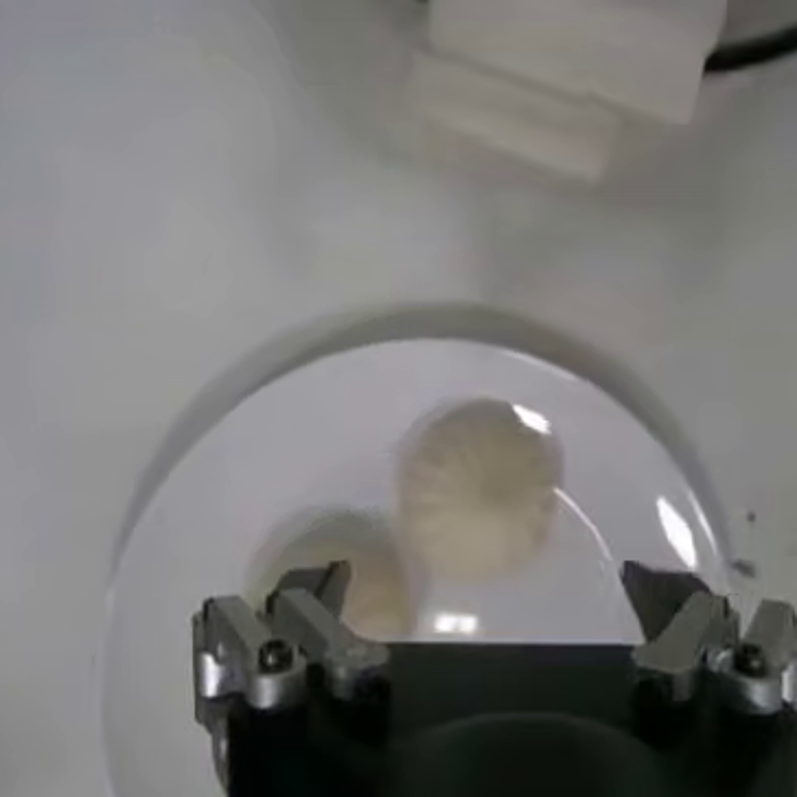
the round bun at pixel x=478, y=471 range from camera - 36.7cm.
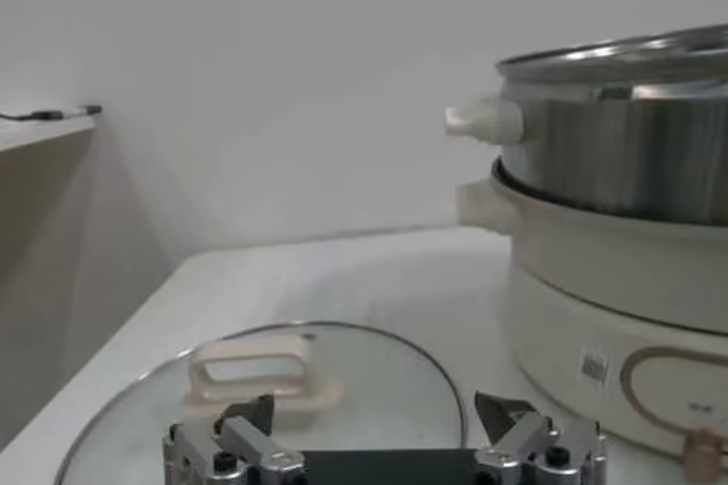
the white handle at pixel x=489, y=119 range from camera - 30.0cm.
